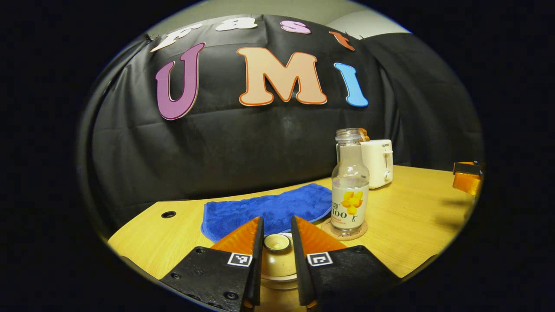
1. Work out whether the blue cloth at x=269, y=208 or the teacup lid at x=277, y=255 is the more distant one.
blue cloth
2. What distance separates the round coaster at x=344, y=234 from the camera in cm? Round it. Number only.
19
3. Distance from camera to the spot at x=375, y=83 minus distance to the spot at x=360, y=188: what is it in cm? Round it. Number only.
38
